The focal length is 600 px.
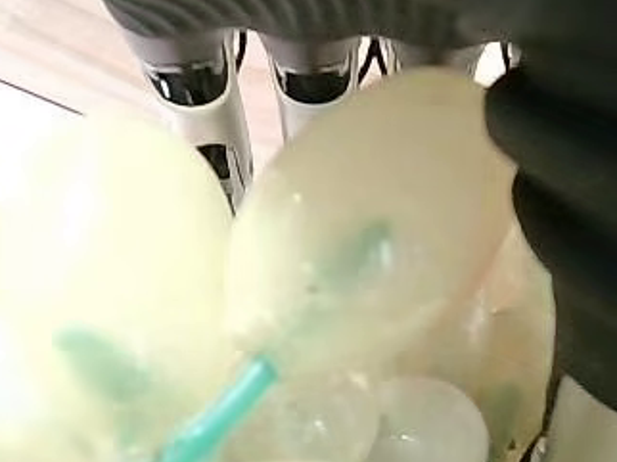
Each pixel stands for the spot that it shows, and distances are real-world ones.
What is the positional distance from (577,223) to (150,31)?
0.077 m

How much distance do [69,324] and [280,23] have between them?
0.053m

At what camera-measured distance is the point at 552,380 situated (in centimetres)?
7.9

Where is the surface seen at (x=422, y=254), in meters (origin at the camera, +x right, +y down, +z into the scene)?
(0.018, 0.004, 0.094)

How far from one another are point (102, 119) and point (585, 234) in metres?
0.085

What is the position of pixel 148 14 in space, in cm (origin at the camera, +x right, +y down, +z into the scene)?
(-2.3, -3.1, 10.2)

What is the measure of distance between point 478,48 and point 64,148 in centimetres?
6.9

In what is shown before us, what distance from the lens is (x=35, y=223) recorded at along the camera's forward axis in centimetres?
10.4

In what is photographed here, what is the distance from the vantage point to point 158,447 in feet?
0.282

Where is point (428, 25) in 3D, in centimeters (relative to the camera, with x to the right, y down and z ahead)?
(1.6, -2.5, 8.2)

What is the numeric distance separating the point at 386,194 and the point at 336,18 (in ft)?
0.084

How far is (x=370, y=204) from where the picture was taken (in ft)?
0.321

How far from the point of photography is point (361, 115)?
107mm

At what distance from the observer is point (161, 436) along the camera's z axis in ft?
0.287

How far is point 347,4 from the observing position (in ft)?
0.272

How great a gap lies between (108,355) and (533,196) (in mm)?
64

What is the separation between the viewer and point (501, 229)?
0.095 m

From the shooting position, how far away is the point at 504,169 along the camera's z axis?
0.306 feet
